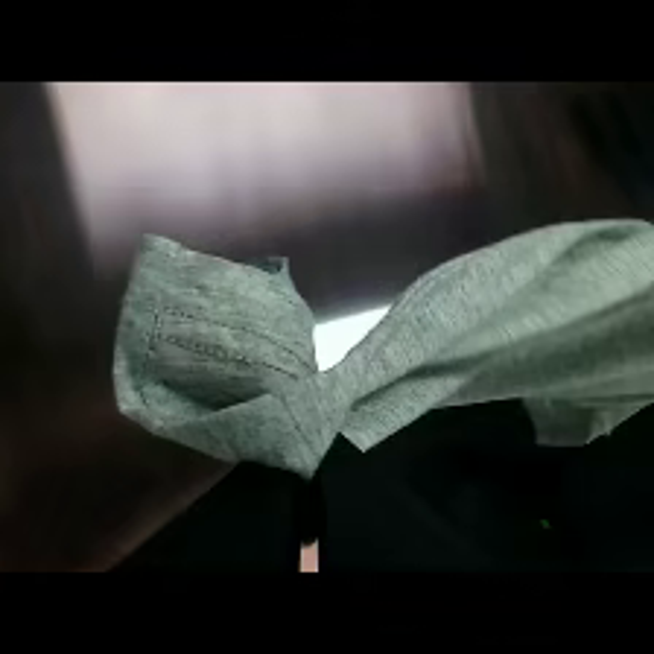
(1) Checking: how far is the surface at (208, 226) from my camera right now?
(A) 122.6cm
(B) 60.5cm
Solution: B
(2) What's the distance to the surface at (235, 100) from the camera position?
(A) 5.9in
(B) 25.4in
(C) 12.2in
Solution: B
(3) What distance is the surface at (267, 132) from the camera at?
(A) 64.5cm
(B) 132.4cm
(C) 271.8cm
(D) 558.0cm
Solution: A
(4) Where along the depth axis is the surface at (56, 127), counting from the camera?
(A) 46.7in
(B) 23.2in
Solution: B
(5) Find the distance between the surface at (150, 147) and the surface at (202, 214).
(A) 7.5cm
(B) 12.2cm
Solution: A
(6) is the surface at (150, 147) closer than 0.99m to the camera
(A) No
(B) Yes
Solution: B
